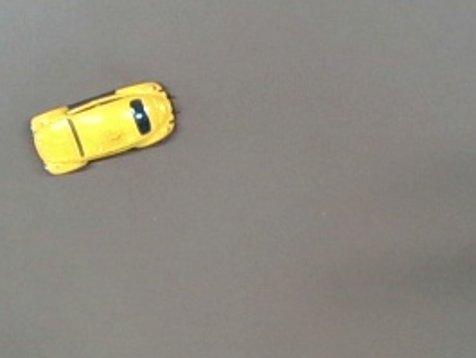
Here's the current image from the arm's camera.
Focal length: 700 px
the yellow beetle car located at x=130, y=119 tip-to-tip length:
105 millimeters
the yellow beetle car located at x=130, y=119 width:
43 millimeters
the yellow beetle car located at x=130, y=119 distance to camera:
500 millimeters
